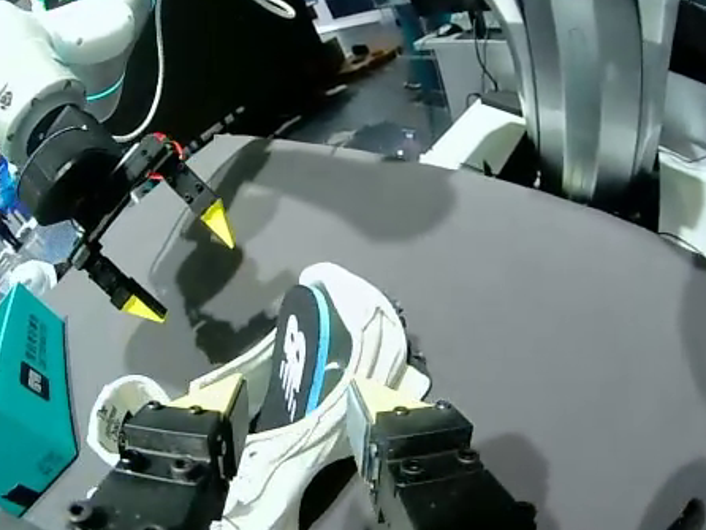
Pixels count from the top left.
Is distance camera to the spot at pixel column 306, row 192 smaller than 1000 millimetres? Yes.
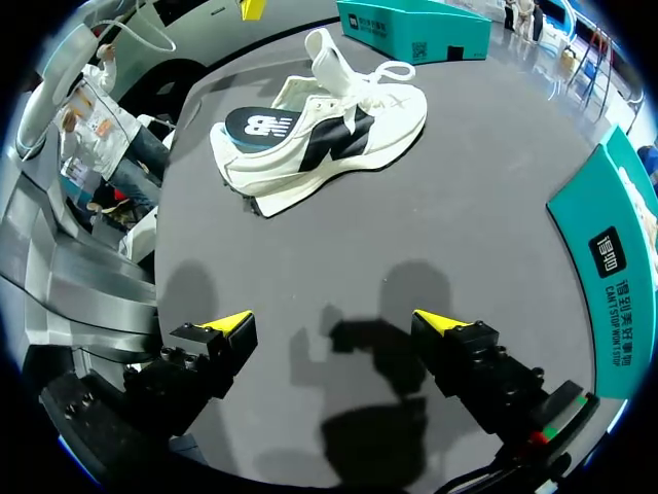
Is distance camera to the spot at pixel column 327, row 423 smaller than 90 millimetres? No.
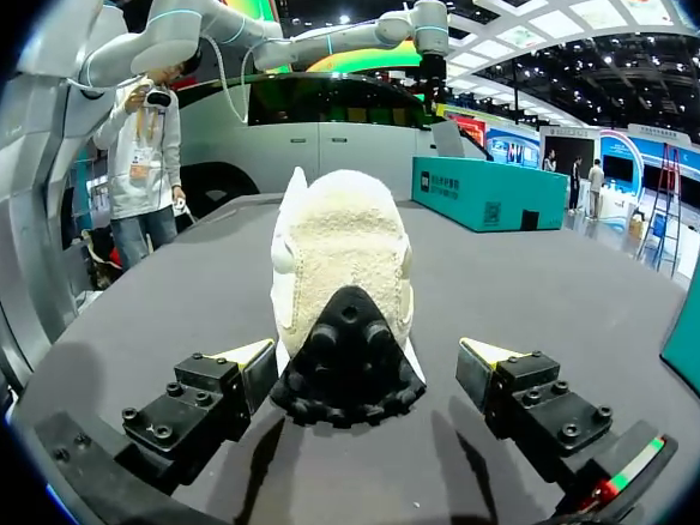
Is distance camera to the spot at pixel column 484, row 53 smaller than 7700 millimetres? Yes.
